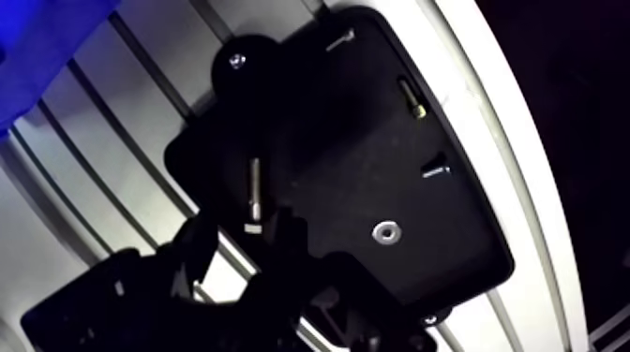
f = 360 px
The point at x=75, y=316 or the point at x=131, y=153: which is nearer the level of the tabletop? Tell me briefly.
It's the point at x=131, y=153.
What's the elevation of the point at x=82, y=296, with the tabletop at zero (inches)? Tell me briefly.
Its height is 5.2 inches.
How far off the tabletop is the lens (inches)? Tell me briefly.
It's 7.7 inches up.
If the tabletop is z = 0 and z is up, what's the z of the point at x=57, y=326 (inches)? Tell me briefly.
Its height is 5.8 inches.
